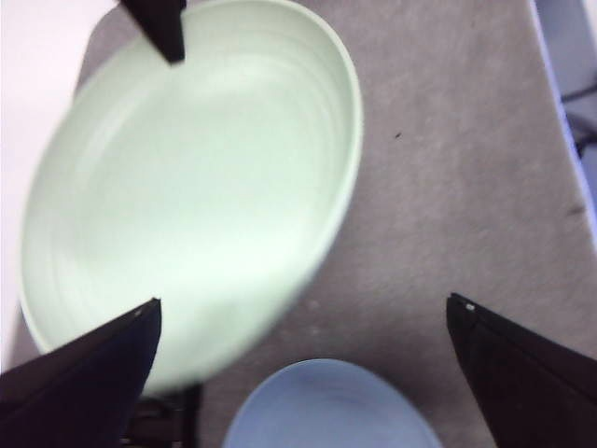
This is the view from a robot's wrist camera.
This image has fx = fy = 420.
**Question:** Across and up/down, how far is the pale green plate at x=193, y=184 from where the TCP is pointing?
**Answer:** 2.6 inches to the left; 0.3 inches up.

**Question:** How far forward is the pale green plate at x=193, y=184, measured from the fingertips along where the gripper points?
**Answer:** Around 4.9 inches.

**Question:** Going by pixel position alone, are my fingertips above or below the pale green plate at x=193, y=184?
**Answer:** Below.

